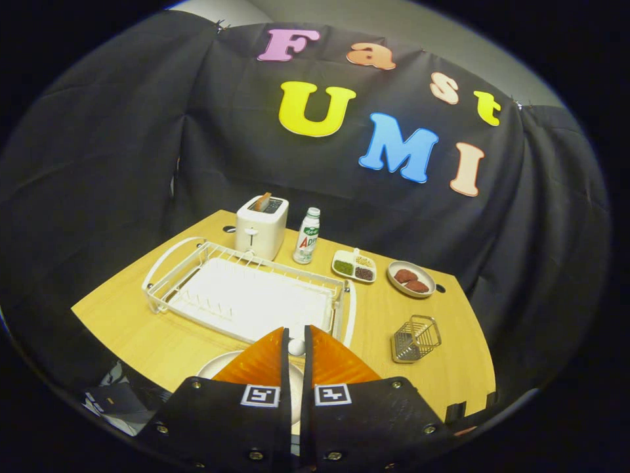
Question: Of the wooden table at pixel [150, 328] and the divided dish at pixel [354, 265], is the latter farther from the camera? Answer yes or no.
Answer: Yes

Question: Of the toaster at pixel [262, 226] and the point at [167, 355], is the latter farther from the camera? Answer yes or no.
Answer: No

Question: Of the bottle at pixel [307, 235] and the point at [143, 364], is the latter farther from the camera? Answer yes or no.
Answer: No

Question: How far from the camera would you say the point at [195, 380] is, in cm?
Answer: 5.7 centimeters

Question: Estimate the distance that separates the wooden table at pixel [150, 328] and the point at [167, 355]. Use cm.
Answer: 8.5 centimeters

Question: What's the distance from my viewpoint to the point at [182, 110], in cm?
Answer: 69.5 centimeters

